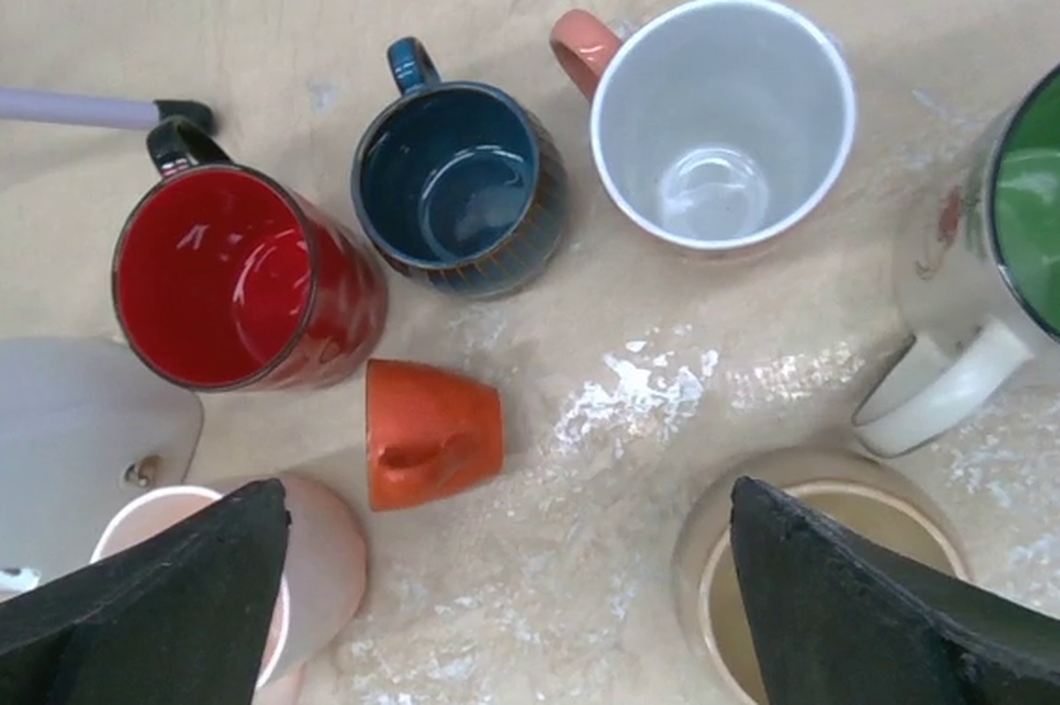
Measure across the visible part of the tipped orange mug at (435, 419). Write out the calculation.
Real size ≈ 5.0 cm
Edge pixels: (435, 368), (435, 498)
Apparent size = 498 - 368 = 130 px
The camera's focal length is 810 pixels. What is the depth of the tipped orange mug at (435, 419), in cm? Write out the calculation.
Distance = focal length * real size / apparent size = 810 * 5.0 / 130 = 31.2 cm
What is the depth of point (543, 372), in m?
0.37
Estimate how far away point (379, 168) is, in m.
0.34
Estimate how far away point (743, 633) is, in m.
0.27
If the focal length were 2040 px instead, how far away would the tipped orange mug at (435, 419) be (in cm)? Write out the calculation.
Distance = focal length * real size / apparent size = 2040 * 5.0 / 130 = 78.5 cm
